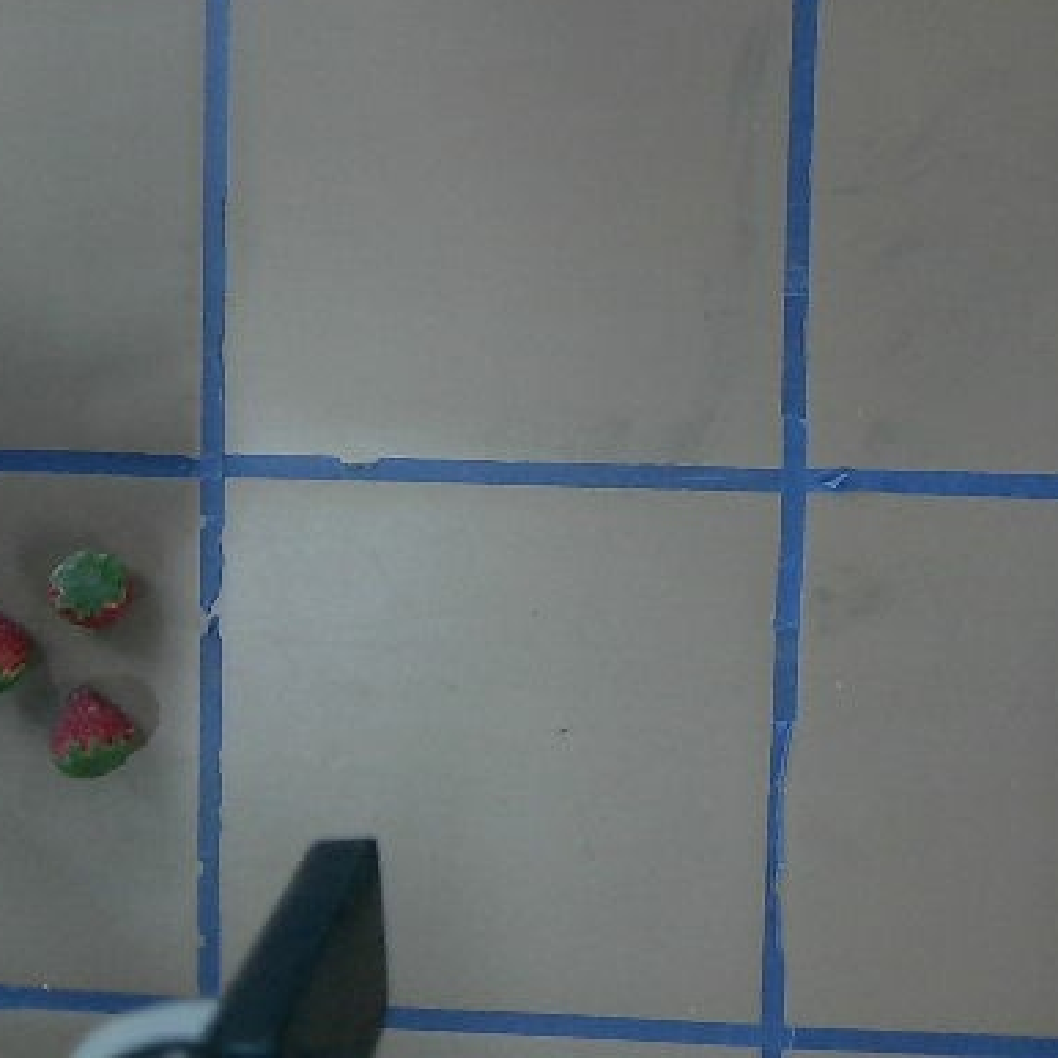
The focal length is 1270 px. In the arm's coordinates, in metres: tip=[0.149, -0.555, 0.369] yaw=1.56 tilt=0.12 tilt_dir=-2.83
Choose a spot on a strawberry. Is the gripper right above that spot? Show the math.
Strawberry: at (97, 735)
Where the gripper would land: (738, 547)
Offset right in the picture ≈ -0.264 m
Offset up in the picture ≈ -0.070 m
Picture right, in the arm's axes = (cos(yaw), sin(yaw)) = (cos(1.56), sin(1.56)) = (0.011, 1.000)
Picture up, in the arm's axes = (-sin(yaw), cos(yaw)) = (-1.000, 0.011)
Move = offset right × picture right + offset up × picture up = -0.264 × (0.011, 1.000) + (-0.070) × (-1.000, 0.011) = (0.067, -0.265) m
New position = tip + move = (0.149, -0.555) + (0.067, -0.265) = (0.216, -0.820) m
Length of the move = √(0.067² + (-0.265)²) = 0.273 m
Lined up (within 0.02 m)? 0.273 ≥ 0.02, so no
